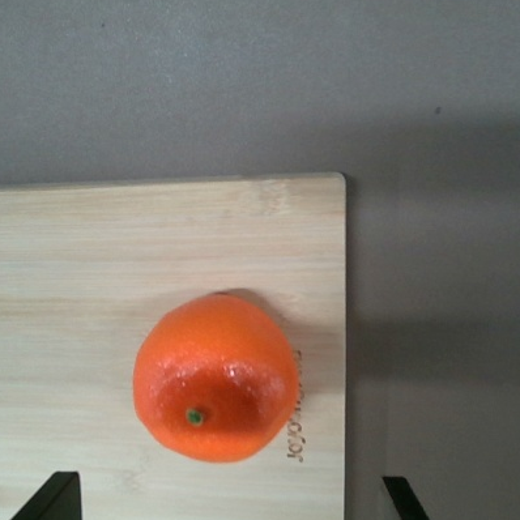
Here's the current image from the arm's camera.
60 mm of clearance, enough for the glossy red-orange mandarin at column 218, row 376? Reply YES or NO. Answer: NO
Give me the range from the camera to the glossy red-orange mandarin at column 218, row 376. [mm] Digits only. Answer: 206
